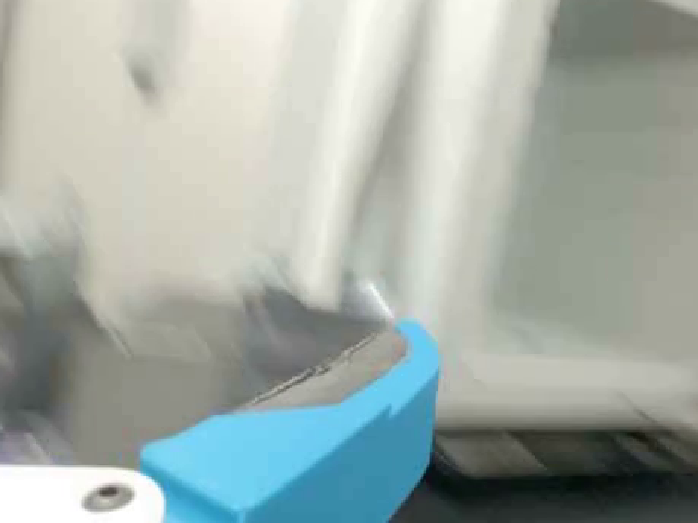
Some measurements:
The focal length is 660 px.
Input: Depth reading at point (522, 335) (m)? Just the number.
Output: 0.569
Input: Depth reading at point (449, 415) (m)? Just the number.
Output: 0.430
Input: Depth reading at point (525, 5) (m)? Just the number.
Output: 0.387
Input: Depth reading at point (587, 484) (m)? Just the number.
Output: 0.454
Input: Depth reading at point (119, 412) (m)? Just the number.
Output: 0.461
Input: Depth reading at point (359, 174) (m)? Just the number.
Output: 0.400
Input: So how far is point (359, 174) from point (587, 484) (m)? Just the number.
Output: 0.259
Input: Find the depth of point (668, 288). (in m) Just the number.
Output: 0.605
